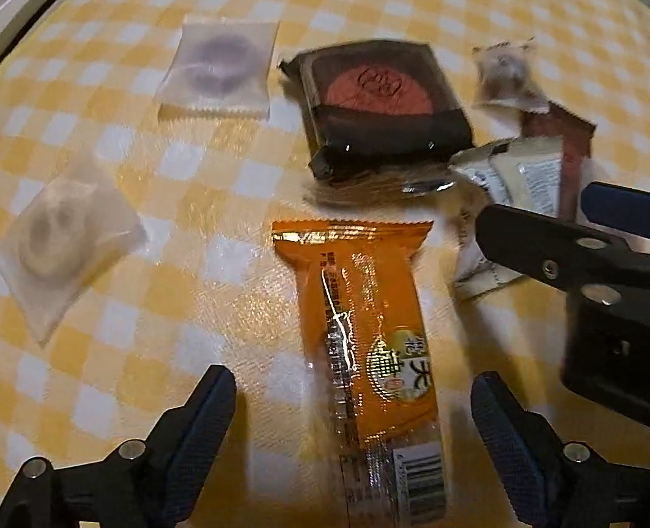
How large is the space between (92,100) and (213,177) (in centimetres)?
10.0

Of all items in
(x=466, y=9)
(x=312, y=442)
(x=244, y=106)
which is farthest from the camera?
(x=466, y=9)

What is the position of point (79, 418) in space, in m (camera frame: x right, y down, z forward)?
(-0.115, 0.070, 0.143)

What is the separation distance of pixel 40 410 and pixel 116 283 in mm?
77

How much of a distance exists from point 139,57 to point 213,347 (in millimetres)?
181

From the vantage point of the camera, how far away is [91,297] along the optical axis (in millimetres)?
159

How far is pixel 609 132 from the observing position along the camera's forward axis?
212mm

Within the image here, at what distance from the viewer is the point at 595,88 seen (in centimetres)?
22.4

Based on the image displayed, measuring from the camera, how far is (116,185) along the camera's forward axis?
0.573 feet

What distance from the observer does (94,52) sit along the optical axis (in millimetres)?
194

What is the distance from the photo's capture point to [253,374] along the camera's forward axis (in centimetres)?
15.8

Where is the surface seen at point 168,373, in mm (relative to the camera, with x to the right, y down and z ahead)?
(-69, 47, 155)

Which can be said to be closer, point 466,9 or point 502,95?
point 502,95

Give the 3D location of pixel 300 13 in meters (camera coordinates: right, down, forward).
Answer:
(-0.019, -0.169, 0.221)

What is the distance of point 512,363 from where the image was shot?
16.3cm

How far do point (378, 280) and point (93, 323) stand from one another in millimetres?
130

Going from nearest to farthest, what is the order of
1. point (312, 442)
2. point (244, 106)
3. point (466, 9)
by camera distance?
point (312, 442)
point (244, 106)
point (466, 9)

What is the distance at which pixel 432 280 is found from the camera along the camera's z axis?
173mm

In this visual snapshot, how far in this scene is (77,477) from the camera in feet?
0.211

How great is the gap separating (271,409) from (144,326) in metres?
0.068

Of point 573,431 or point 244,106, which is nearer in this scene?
point 573,431

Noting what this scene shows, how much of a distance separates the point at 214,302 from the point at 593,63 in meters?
0.334

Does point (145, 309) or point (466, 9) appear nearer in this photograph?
point (145, 309)
